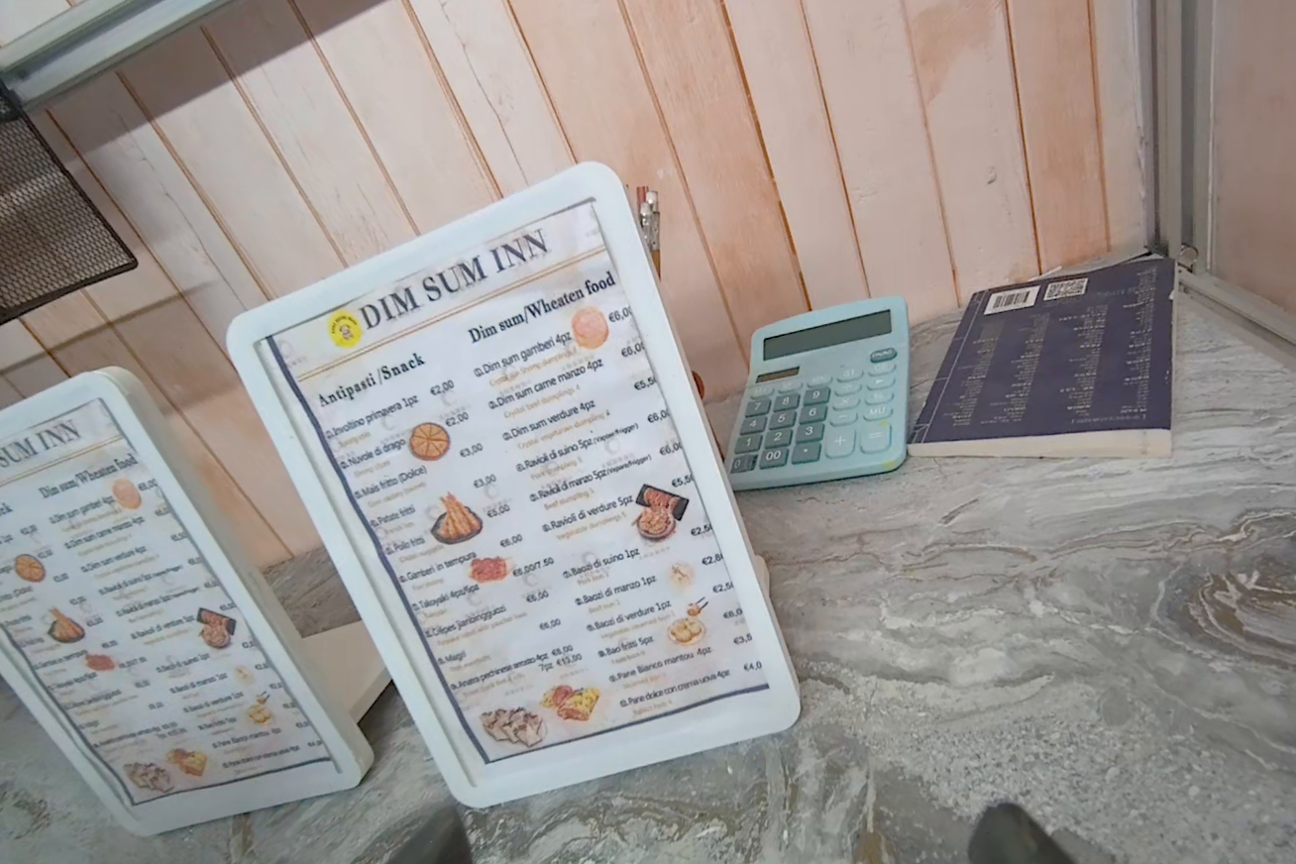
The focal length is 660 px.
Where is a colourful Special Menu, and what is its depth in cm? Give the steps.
Pixel: (516, 476)
Edges: (429, 271), (603, 733)
Size in the image = sqrt((603 - 429)^2 + (733 - 271)^2) = 494 px
Physical size: about 19.7 cm
Depth = focal length * physical size / size in the image = 660 * 19.7 / 494 = 26.3 cm
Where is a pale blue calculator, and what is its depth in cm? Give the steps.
Pixel: (819, 426)
Edges: (741, 404), (908, 382)
Size in the image = sqrt((908 - 741)^2 + (404 - 382)^2) = 168 px
Physical size: about 11.8 cm
Depth = focal length * physical size / size in the image = 660 * 11.8 / 168 = 46.4 cm
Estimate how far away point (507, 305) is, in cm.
25.9
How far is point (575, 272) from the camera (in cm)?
25.3
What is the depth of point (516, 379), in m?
0.267
